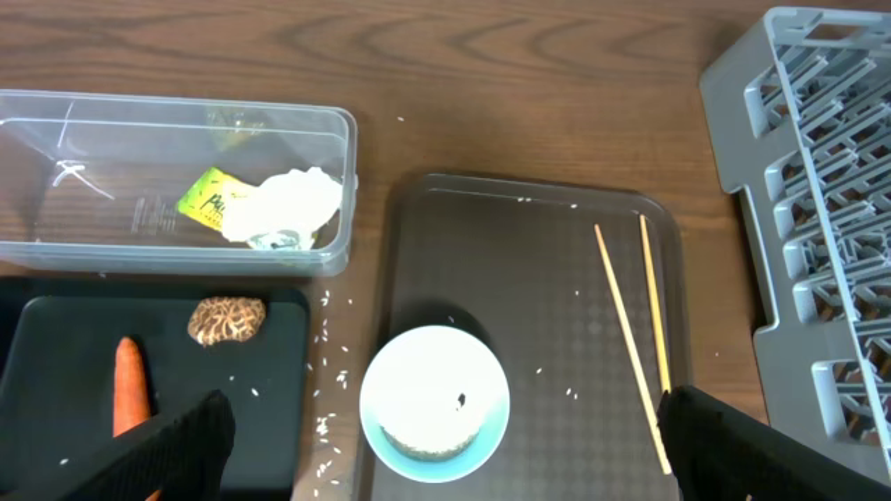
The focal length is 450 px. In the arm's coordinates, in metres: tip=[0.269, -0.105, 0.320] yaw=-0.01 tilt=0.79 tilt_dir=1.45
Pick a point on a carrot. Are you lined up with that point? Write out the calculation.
Carrot: at (131, 388)
Where the gripper would land if lowered straight down: (405, 405)
Offset right in the image ≈ -0.225 m
Offset up in the image ≈ 0.009 m
Image right, in the arm's axes = (cos(yaw), sin(yaw)) = (cos(-0.01), sin(-0.01)) = (1.000, -0.010)
Image up, in the arm's axes = (-sin(yaw), cos(yaw)) = (0.010, 1.000)
Move = offset right · image right + offset up · image up = -0.225 · (1.000, -0.010) + 0.009 · (0.010, 1.000) = (-0.225, 0.011) m
New position = tip + move = (0.269, -0.105) + (-0.225, 0.011) = (0.044, -0.094) m
Length of the move = √((-0.225)² + 0.011²) = 0.225 m
Lined up (within 0.02 m)? 0.225 ≥ 0.02, so no
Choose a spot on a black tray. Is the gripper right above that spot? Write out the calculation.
Black tray: at (493, 252)
Where the gripper would land if lowered straight down: (405, 405)
Offset right in the image ≈ 0.082 m
Offset up in the image ≈ 0.146 m
Image right, in the arm's axes = (cos(yaw), sin(yaw)) = (cos(-0.01), sin(-0.01)) = (1.000, -0.010)
Image up, in the arm's axes = (-sin(yaw), cos(yaw)) = (0.010, 1.000)
Move = offset right · image right + offset up · image up = 0.082 · (1.000, -0.010) + 0.146 · (0.010, 1.000) = (0.083, 0.145) m
New position = tip + move = (0.269, -0.105) + (0.083, 0.145) = (0.352, 0.040) m
Length of the move = √(0.083² + 0.145²) = 0.167 m
Lined up (within 0.02 m)? 0.167 ≥ 0.02, so no
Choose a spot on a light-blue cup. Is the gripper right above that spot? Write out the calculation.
Light-blue cup: at (432, 472)
Where the gripper would land if lowered straight down: (405, 405)
Offset right in the image ≈ 0.023 m
Offset up in the image ≈ -0.051 m
Image right, in the arm's axes = (cos(yaw), sin(yaw)) = (cos(-0.01), sin(-0.01)) = (1.000, -0.010)
Image up, in the arm's axes = (-sin(yaw), cos(yaw)) = (0.010, 1.000)
Move = offset right · image right + offset up · image up = 0.023 · (1.000, -0.010) + (-0.051) · (0.010, 1.000) = (0.022, -0.051) m
New position = tip + move = (0.269, -0.105) + (0.022, -0.051) = (0.291, -0.156) m
Length of the move = √(0.022² + (-0.051)²) = 0.056 m
Lined up (within 0.02 m)? 0.056 ≥ 0.02, so no
